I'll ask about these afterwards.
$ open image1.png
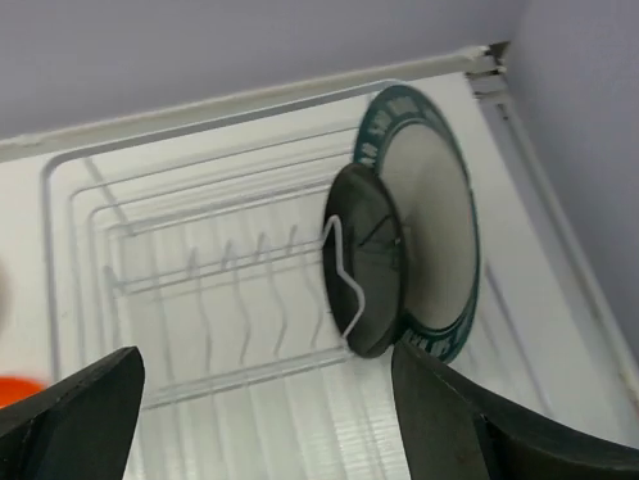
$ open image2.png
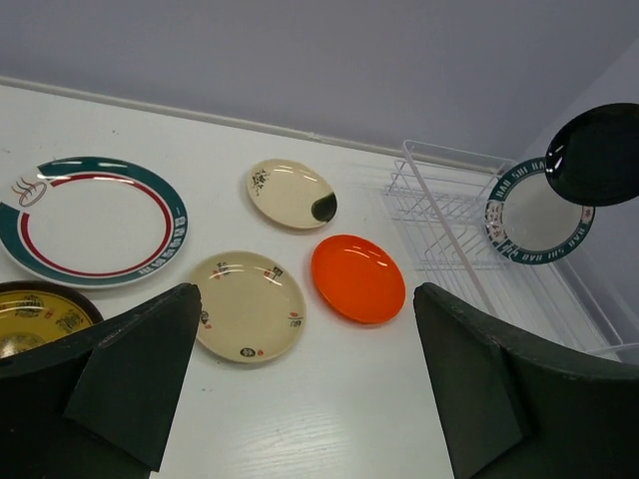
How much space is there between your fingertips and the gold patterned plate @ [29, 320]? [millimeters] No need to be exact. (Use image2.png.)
Around 358 millimeters.

